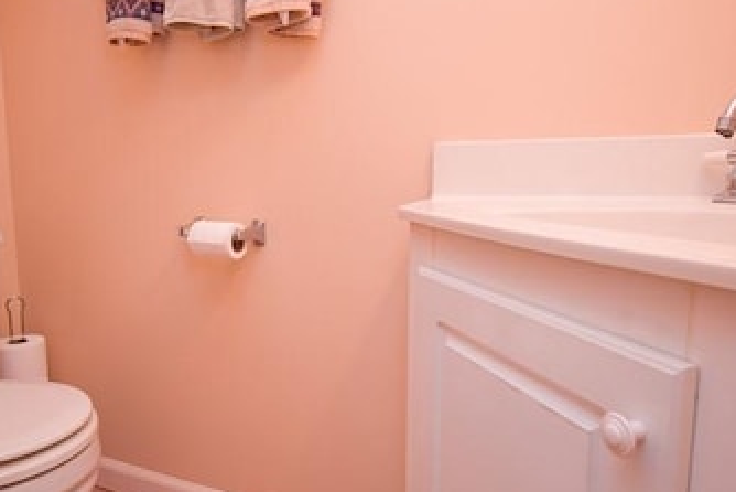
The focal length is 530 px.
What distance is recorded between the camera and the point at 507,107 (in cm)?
104

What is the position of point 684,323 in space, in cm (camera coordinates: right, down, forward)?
(26, 6, 43)

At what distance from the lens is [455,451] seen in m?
0.77

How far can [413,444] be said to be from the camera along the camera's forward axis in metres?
0.89

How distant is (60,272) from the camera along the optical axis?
1.54 m

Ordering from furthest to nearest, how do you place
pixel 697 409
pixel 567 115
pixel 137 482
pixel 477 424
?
pixel 137 482, pixel 567 115, pixel 477 424, pixel 697 409

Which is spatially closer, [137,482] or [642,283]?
[642,283]

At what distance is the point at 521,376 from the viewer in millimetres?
618

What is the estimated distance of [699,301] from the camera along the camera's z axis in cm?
42

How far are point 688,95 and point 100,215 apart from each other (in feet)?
4.64

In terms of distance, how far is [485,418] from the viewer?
0.68 meters

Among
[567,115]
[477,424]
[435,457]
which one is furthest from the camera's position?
[567,115]

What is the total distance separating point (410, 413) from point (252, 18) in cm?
82

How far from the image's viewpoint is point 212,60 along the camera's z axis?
125cm

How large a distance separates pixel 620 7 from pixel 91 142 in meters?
1.31

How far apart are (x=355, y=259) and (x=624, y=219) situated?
1.81ft

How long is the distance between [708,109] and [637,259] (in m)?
0.66

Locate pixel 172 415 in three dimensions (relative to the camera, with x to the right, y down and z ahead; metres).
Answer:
(-0.52, 0.45, 1.43)

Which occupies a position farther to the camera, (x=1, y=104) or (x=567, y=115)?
(x=1, y=104)

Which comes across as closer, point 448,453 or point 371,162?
point 448,453

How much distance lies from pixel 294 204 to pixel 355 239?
6.7 inches

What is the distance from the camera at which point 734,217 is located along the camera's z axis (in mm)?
788

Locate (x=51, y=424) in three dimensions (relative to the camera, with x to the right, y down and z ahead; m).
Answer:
(-0.55, 0.31, 0.94)
